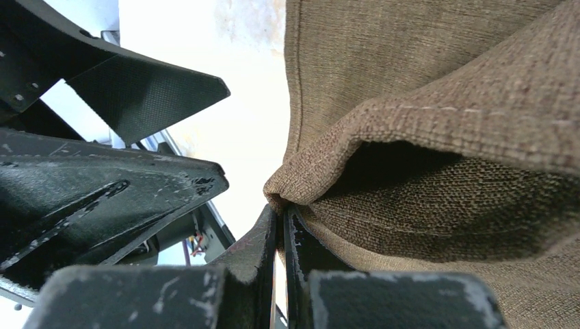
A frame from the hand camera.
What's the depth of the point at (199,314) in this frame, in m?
0.030
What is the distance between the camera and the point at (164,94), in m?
0.176
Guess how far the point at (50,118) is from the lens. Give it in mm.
161
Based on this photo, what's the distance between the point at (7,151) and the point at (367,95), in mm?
150
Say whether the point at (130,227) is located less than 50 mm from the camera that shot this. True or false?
false
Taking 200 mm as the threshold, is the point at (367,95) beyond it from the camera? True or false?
false
